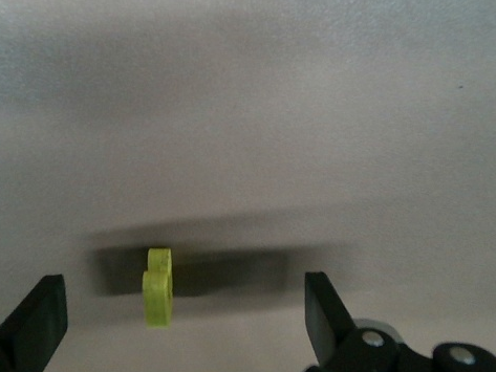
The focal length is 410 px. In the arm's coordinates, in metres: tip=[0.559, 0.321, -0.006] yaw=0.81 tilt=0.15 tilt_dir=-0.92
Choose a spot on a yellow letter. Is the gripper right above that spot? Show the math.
Yellow letter: at (157, 285)
Spot straight below the gripper: (186, 279)
Error right in the picture ≈ -0.008 m
Error up in the picture ≈ 0.013 m
Picture right, in the arm's axes = (cos(yaw), sin(yaw)) = (cos(0.81), sin(0.81)) = (0.689, 0.724)
Picture up, in the arm's axes = (-sin(yaw), cos(yaw)) = (-0.724, 0.689)
Move = error right · picture right + error up · picture up = -0.008 · (0.689, 0.724) + 0.013 · (-0.724, 0.689) = (-0.015, 0.003) m
New position = tip + move = (0.559, 0.321) + (-0.015, 0.003) = (0.544, 0.324) m
Distance to move = √((-0.015)² + 0.003²) = 0.015 m
Lined up (within 0.02 m)? 0.015 < 0.02, so yes
